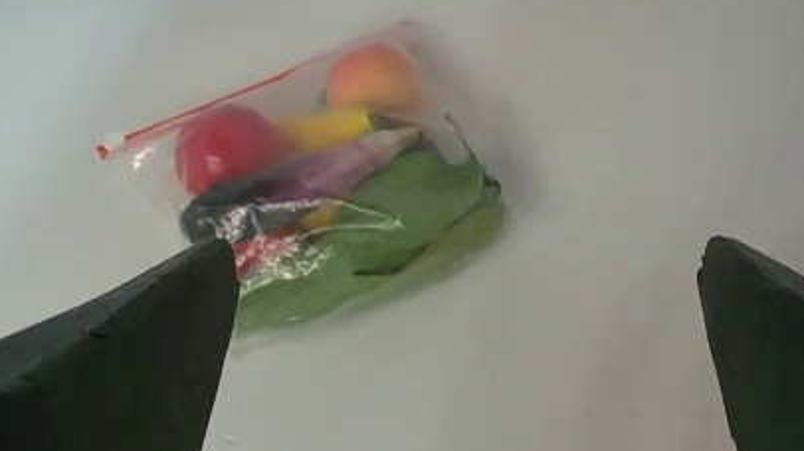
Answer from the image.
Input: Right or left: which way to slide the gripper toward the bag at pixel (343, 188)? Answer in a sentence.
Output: Aligning the TCP with the bag requires a shift to the left.
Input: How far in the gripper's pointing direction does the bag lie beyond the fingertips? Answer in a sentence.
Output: Projected onto the approach axis, the distance from the fingertips to the bag comes to 23.2cm.
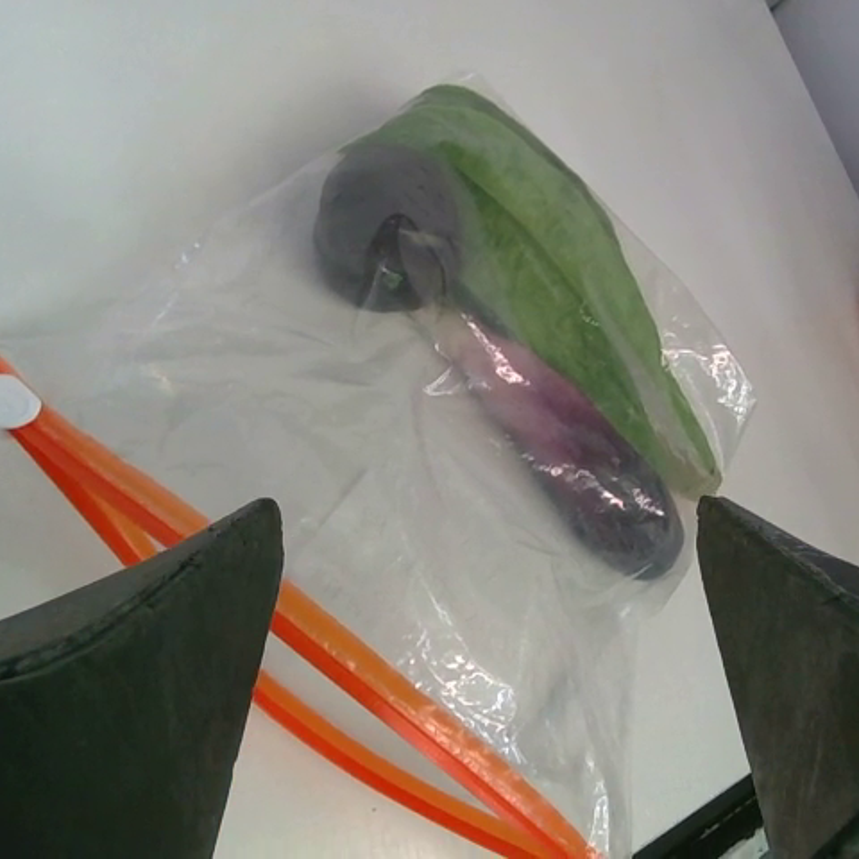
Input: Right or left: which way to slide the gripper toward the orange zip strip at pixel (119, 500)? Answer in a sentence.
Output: Aligning the TCP with the orange zip strip at pixel (119, 500) requires a shift to the left.
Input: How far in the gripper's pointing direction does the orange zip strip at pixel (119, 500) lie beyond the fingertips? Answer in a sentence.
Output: Projected onto the approach axis, the distance from the fingertips to the orange zip strip at pixel (119, 500) comes to 2.4cm.
